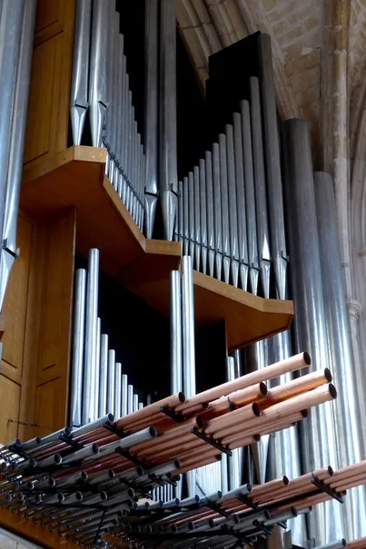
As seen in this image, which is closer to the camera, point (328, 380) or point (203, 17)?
point (328, 380)

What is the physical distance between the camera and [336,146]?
399 inches

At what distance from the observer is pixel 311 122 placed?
10475mm

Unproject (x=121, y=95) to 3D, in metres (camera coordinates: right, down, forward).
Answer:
(-0.39, -1.13, 7.60)

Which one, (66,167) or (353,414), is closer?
(66,167)

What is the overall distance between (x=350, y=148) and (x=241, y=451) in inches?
145

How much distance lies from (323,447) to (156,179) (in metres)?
2.07

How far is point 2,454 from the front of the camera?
5301 millimetres

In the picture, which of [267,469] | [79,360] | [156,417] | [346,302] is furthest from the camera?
[346,302]

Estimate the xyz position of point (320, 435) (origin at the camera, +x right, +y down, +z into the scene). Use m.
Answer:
(0.91, 1.06, 8.00)

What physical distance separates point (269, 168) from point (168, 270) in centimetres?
167

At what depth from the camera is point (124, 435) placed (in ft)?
17.6

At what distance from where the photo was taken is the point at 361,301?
958cm

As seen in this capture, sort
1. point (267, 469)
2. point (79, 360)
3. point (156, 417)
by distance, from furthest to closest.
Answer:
point (267, 469)
point (79, 360)
point (156, 417)

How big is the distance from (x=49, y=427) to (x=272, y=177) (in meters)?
3.23

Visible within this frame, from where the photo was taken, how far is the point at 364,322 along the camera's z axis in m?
9.46

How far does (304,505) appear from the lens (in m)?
5.99

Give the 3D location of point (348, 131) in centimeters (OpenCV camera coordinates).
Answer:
(144, -125, 1040)

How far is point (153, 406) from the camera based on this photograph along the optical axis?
17.1 ft

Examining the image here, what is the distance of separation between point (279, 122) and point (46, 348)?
14.3ft

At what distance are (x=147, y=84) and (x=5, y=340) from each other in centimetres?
252

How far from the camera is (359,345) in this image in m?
9.33
